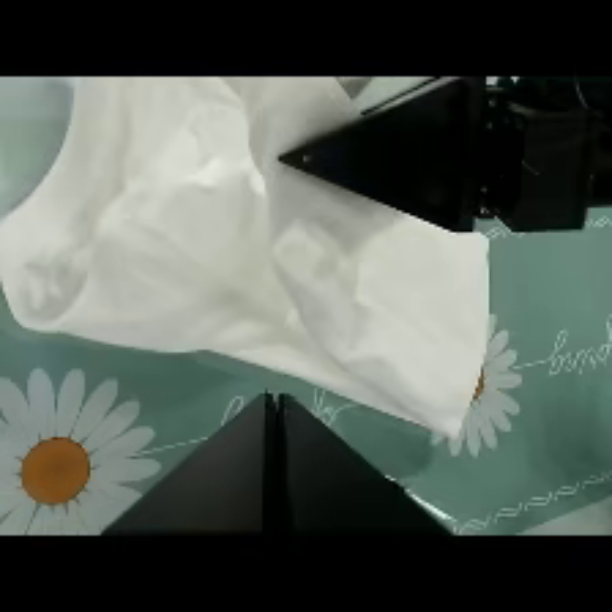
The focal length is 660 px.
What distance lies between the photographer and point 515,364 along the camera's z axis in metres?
0.547

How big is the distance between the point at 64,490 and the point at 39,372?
69 millimetres

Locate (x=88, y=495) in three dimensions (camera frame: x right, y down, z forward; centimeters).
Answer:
(-11.4, 10.4, 38.0)

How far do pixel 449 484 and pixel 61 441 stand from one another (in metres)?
0.288

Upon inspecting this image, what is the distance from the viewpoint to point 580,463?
57.2cm

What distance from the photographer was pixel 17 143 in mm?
384

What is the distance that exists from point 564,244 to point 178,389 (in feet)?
1.244

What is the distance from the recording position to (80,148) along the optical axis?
378mm

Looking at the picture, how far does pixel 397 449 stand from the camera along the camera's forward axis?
48.3cm

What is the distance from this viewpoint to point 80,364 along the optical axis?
1.268 ft

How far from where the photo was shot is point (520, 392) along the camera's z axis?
0.547 m

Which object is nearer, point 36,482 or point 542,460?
point 36,482

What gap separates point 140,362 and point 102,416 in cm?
4.0

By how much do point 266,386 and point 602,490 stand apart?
343 mm

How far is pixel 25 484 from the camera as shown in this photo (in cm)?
36.5

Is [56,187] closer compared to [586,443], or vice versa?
[56,187]

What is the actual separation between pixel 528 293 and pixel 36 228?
0.398 meters

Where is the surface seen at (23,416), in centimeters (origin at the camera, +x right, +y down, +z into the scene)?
(-14.7, 5.6, 36.9)

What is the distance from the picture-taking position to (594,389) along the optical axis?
1.934 feet

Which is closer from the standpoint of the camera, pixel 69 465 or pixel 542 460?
pixel 69 465

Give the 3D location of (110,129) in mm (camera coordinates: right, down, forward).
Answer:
(-100, -108, 378)
